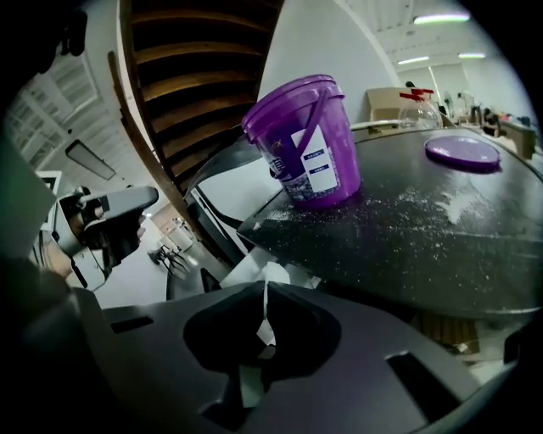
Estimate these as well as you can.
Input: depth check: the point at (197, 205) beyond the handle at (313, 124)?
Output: Yes.
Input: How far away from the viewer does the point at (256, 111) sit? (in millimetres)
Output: About 126mm.
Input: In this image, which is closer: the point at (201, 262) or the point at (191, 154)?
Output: The point at (191, 154).
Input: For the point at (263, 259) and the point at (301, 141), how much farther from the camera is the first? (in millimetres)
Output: About 108mm.
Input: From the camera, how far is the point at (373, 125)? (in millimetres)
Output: About 444mm.
